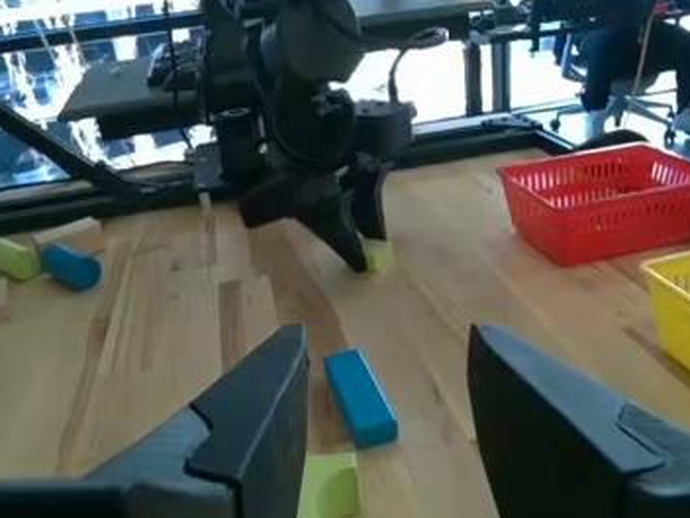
> The small blue wooden cube closer than 0.2 m to the fingertips? Answer yes or no.
no
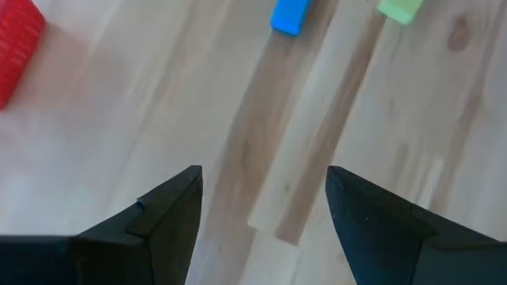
> The green block at (401, 1) closer than 0.1 m to the fingertips? Answer yes or no.
no
